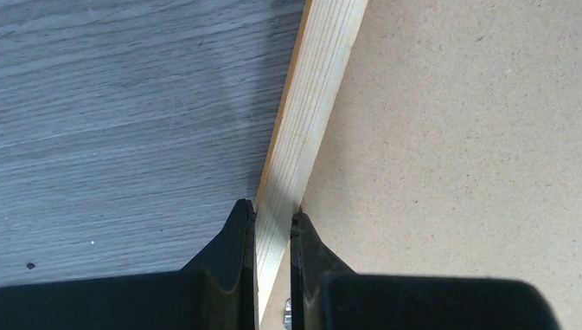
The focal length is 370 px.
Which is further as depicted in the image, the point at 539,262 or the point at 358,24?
the point at 539,262

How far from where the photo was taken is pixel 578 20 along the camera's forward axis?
0.116 m

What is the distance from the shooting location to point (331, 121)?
133 millimetres

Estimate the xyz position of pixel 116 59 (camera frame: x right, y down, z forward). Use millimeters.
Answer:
(-59, -36, 126)

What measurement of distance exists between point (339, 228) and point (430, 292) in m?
0.123

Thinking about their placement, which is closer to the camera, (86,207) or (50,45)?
(50,45)

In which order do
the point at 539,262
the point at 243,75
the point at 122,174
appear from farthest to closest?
1. the point at 539,262
2. the point at 122,174
3. the point at 243,75

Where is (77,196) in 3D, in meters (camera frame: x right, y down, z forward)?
(-0.090, 0.013, 0.156)

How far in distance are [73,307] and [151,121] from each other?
112 mm

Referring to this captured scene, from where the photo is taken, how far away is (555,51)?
121 mm

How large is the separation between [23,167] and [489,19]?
0.583ft

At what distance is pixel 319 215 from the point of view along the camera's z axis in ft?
0.507

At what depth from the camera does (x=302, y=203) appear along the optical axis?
0.152 m

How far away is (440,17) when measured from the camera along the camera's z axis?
115 millimetres

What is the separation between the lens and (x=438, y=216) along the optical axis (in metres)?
0.157

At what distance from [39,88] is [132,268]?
0.303 feet

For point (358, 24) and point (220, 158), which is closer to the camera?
point (358, 24)

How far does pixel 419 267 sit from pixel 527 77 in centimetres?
9.3

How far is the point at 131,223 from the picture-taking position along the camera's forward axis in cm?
16.4

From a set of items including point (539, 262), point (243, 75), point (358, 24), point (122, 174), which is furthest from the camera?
point (539, 262)

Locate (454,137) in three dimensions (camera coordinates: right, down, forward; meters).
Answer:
(0.060, -0.010, 0.137)

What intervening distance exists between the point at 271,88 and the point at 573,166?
121 millimetres

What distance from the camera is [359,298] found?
3.7 cm
